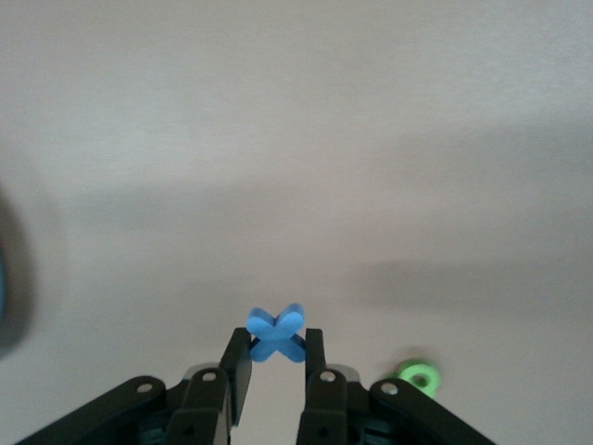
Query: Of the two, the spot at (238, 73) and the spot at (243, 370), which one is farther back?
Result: When the spot at (238, 73) and the spot at (243, 370) are compared by camera distance, the farther is the spot at (238, 73).
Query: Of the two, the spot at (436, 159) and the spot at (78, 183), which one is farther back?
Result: When the spot at (436, 159) and the spot at (78, 183) are compared by camera distance, the farther is the spot at (78, 183).
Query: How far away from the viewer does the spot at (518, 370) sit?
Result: From the lens, the spot at (518, 370) is about 9.0 in away.
